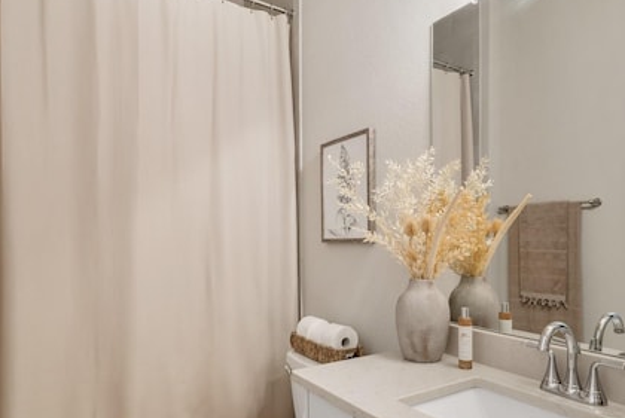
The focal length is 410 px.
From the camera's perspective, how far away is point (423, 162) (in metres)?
1.25

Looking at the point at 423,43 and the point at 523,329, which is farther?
the point at 423,43

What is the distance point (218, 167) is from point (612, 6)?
1487 mm

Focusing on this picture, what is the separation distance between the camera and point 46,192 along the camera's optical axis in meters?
1.58

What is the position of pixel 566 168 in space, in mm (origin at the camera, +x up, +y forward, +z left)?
(98, 1024, -648)

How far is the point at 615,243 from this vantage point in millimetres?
913

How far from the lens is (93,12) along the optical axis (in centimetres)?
173

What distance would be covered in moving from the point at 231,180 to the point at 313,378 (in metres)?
1.11

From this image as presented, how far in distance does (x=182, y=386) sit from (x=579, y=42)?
184cm

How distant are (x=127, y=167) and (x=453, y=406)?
4.97ft

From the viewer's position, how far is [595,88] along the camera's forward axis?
98 cm

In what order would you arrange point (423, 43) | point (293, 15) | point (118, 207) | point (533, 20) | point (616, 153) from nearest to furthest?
point (616, 153), point (533, 20), point (423, 43), point (118, 207), point (293, 15)

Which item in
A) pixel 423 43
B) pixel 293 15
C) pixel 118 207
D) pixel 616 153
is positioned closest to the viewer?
pixel 616 153

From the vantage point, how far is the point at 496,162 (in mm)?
1184

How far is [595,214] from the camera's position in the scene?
952 mm

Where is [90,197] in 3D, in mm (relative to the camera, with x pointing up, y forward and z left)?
(38, 1657, 878)

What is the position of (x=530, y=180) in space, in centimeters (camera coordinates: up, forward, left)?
(7, 110, -60)

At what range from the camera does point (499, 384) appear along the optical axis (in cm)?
97

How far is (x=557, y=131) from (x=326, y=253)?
1.06 m

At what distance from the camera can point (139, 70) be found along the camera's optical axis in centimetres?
178

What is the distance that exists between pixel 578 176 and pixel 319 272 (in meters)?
1.17

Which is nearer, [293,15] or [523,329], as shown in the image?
[523,329]

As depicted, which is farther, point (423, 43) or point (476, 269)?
point (423, 43)
